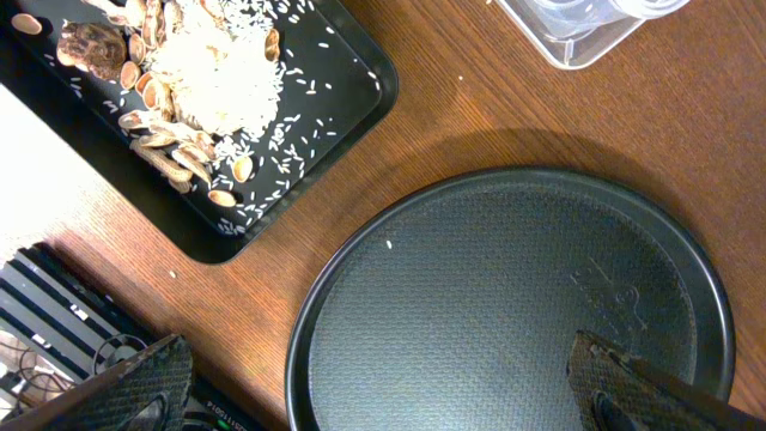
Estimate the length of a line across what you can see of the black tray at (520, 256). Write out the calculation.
Real size ≈ 33.5 cm
Opposite edges: (306, 299), (725, 299)
Size in the image = 725 - 306 = 419 px
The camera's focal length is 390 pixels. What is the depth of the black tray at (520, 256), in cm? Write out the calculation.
Depth = focal length × real size / size in the image = 390 × 33.5 / 419 = 31.2 cm
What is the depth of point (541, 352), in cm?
33.2
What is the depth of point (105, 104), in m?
0.283
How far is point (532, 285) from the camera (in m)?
0.318
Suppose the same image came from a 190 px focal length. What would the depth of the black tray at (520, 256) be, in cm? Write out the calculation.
Depth = focal length × real size / size in the image = 190 × 33.5 / 419 = 15.2 cm
